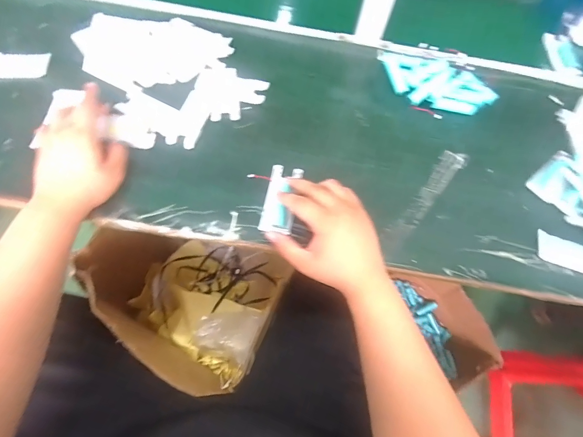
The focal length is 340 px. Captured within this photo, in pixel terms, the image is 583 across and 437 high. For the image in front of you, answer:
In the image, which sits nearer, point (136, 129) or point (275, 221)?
point (275, 221)

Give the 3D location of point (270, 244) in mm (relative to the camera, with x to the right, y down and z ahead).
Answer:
(-27, 33, 433)

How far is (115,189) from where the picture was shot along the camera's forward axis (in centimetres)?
44.9

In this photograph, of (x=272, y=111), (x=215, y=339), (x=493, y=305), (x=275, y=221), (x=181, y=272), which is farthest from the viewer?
(x=493, y=305)

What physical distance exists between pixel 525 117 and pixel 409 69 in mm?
210

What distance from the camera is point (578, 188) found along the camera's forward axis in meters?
0.495

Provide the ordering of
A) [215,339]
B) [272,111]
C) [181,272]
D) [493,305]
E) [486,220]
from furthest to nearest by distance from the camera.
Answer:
1. [493,305]
2. [181,272]
3. [215,339]
4. [272,111]
5. [486,220]

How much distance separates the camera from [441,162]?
52.3 centimetres

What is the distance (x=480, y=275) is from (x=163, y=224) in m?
0.423

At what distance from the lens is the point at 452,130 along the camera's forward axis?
55.1 centimetres

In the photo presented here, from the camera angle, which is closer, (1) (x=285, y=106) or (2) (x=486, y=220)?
(2) (x=486, y=220)

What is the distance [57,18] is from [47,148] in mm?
315

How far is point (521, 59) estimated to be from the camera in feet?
3.049

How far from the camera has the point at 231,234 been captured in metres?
0.446

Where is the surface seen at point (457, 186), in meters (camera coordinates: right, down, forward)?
(0.250, -0.048, 0.509)

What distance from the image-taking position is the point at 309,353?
1.849 feet

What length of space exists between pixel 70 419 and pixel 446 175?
24.25 inches

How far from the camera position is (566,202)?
493 millimetres

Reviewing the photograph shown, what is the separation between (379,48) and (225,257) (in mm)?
553

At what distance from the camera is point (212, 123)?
50.9 cm

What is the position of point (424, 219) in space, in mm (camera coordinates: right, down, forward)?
(187, 1, 475)

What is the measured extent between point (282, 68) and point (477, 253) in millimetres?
405

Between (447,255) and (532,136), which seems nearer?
(447,255)
